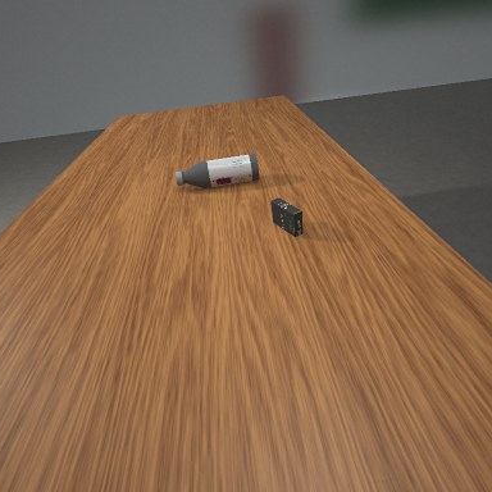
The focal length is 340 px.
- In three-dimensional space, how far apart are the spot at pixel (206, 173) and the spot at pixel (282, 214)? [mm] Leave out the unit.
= 240
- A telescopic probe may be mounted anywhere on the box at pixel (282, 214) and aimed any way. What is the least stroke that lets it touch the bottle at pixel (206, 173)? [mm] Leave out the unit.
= 171
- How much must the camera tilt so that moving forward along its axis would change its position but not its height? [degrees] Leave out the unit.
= 33
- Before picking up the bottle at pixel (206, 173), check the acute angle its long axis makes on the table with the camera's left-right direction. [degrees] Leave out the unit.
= 7
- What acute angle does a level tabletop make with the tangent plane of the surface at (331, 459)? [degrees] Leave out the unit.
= 0
